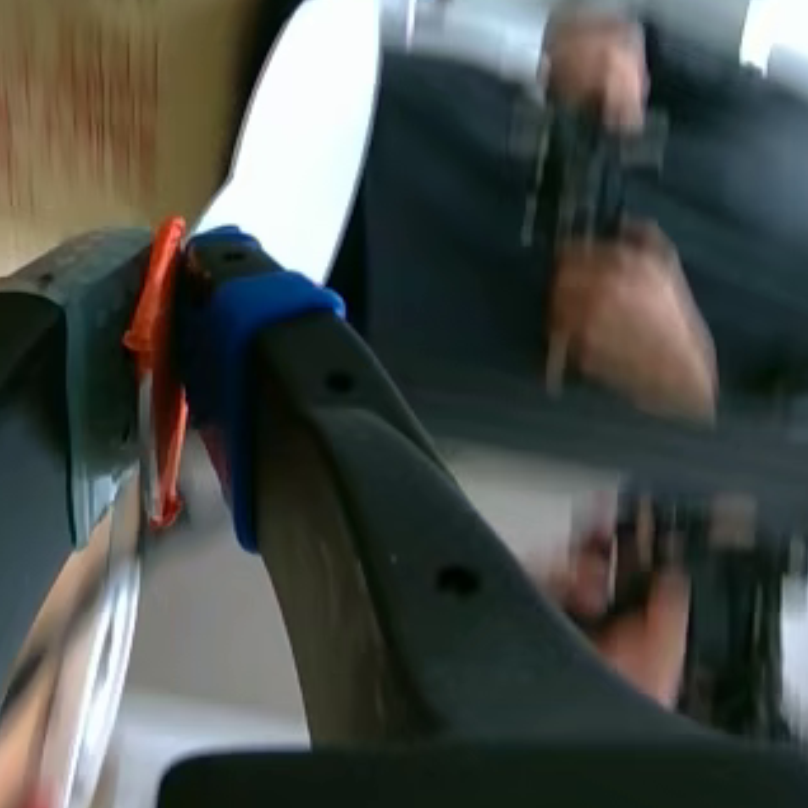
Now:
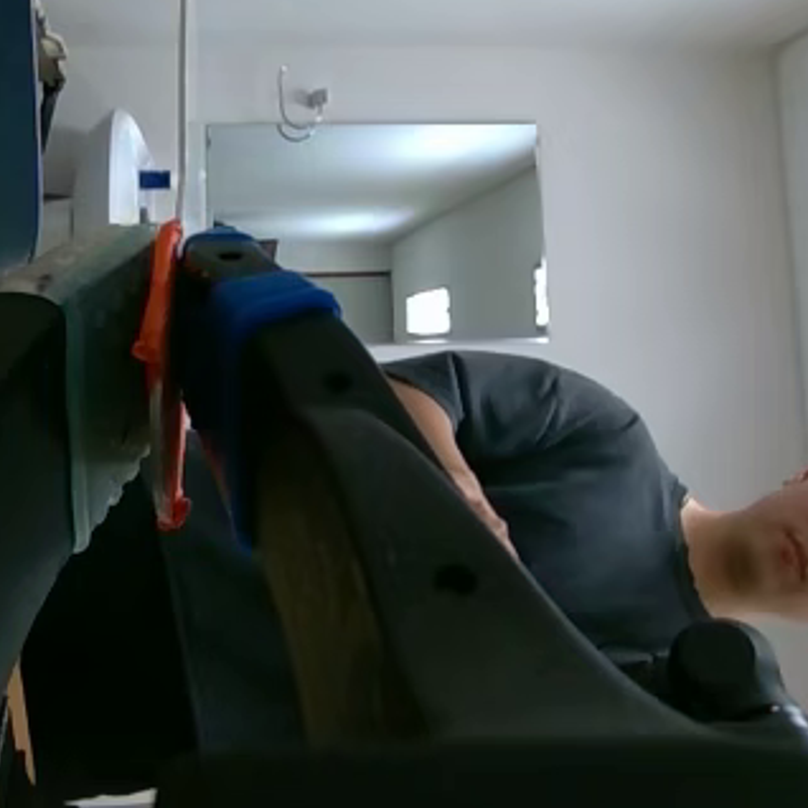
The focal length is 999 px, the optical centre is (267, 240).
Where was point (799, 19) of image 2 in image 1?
out of view
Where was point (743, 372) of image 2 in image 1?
out of view
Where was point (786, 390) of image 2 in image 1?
out of view
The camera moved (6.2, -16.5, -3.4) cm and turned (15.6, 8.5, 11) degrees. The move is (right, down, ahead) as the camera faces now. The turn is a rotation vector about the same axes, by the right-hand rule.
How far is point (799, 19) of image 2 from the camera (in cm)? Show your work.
Match in image 1: out of view, so can't triangulate
Estimated depth ≈ 251.0 cm
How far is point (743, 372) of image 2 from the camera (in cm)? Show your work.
Match in image 1: out of view, so can't triangulate
Estimated depth ≈ 263.4 cm
